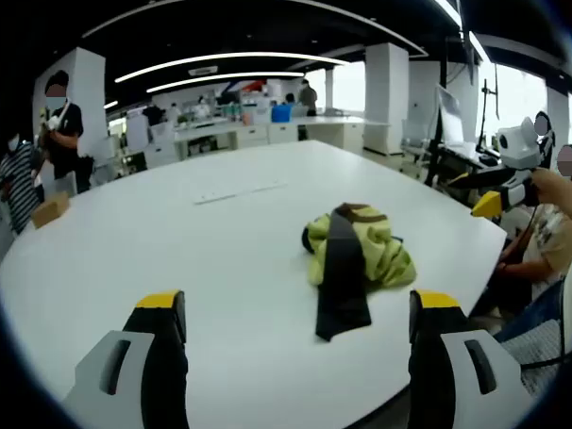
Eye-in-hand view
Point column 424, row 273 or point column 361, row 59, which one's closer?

point column 424, row 273

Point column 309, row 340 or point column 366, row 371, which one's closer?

point column 366, row 371

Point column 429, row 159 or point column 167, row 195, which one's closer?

point column 167, row 195

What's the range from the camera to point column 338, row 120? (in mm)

2950

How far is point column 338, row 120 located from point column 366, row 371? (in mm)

3368

